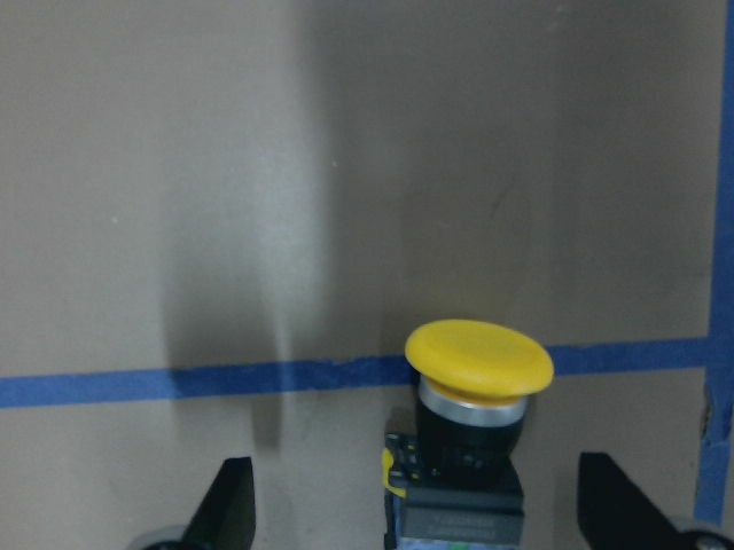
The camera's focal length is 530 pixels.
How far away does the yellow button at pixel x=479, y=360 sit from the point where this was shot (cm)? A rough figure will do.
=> 14 centimetres.
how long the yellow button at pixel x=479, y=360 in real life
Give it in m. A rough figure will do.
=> It measures roughly 0.04 metres.
